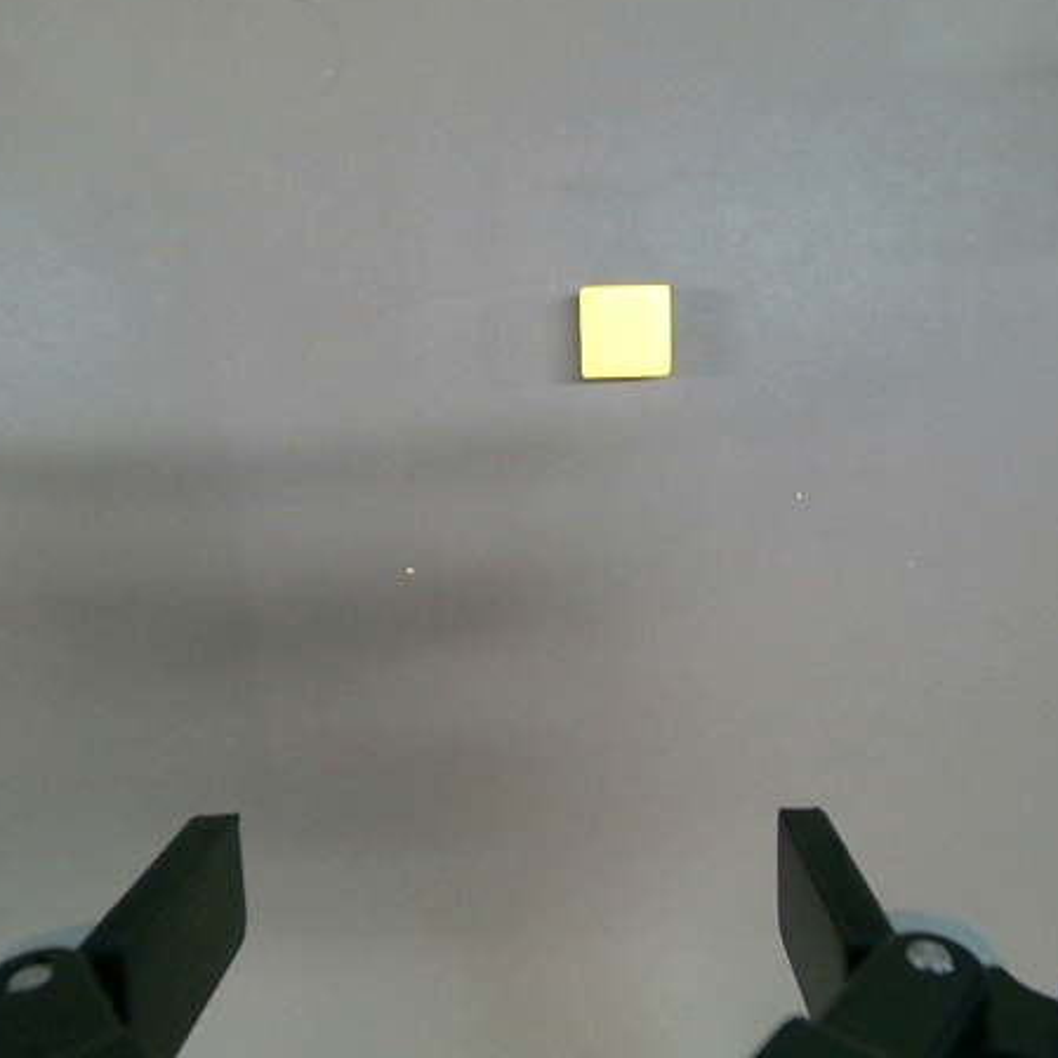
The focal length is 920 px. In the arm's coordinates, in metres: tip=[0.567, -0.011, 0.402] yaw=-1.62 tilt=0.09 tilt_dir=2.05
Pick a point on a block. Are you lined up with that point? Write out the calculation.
Block: at (627, 331)
Going straight down, the gripper lands at: (595, 488)
Error right in the picture ≈ 0.019 m
Error up in the picture ≈ 0.094 m
Picture right, in the arm's axes = (cos(yaw), sin(yaw)) = (cos(-1.62), sin(-1.62)) = (-0.049, -0.999)
Picture up, in the arm's axes = (-sin(yaw), cos(yaw)) = (0.999, -0.049)
Move = error right × picture right + error up × picture up = 0.019 × (-0.049, -0.999) + 0.094 × (0.999, -0.049) = (0.093, -0.024) m
Goal = tip + move = (0.567, -0.011) + (0.093, -0.024) = (0.660, -0.035) m
Distance to move = √(0.093² + (-0.024)²) = 0.096 m
Lined up (within 0.02 m)? 0.096 ≥ 0.02, so no
